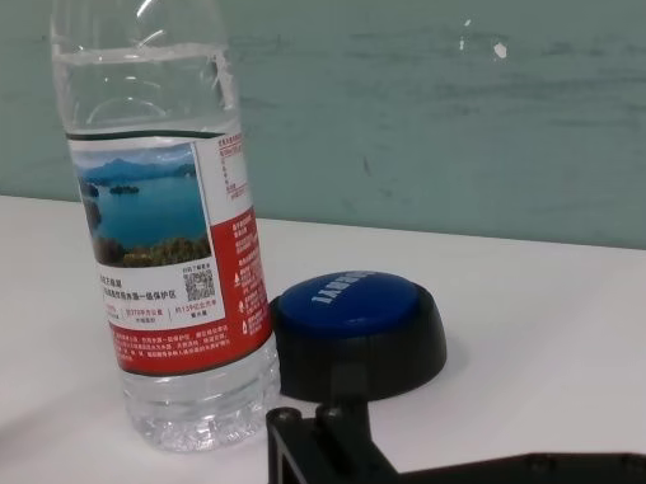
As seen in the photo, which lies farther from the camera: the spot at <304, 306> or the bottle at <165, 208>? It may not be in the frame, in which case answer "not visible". the spot at <304, 306>
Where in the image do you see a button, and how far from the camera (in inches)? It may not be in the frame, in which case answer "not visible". <355, 314>, 13.0 in
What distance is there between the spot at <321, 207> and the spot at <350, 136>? 2.7 in
